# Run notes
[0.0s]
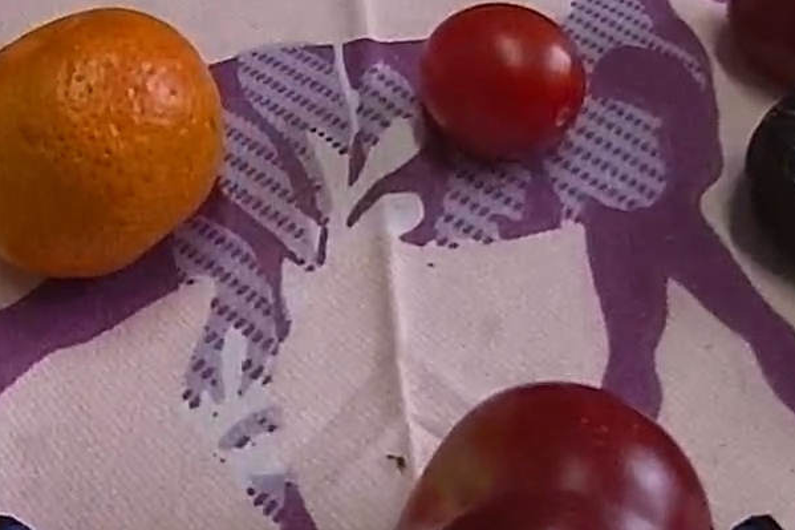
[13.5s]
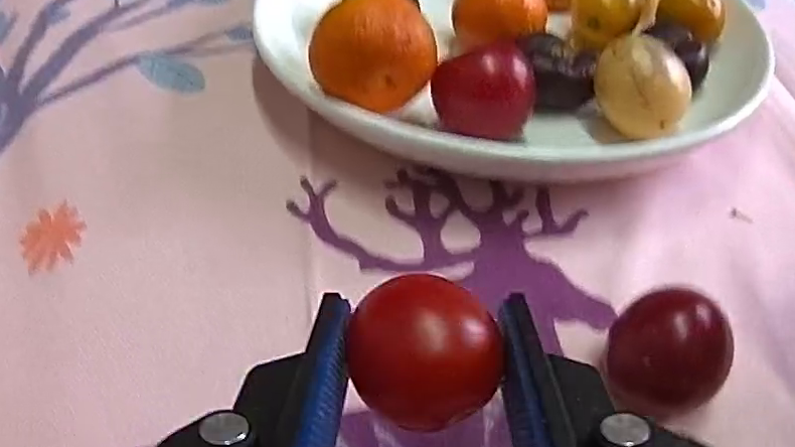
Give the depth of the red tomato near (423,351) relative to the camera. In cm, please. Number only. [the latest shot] 10.4
